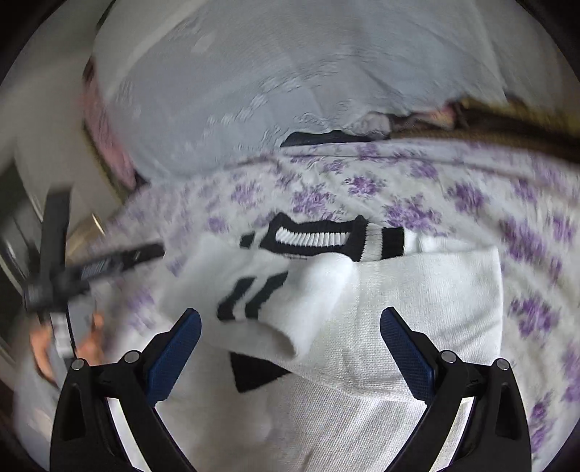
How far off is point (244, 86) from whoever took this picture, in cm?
Approximately 49 cm.
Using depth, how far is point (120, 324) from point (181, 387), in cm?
It's about 18 cm.
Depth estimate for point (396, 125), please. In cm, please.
Close to 42 cm.
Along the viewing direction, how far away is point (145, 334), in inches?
Around 9 in.
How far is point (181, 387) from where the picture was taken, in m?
The camera is 0.17 m from point (181, 387).
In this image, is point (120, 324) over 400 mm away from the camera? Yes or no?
No
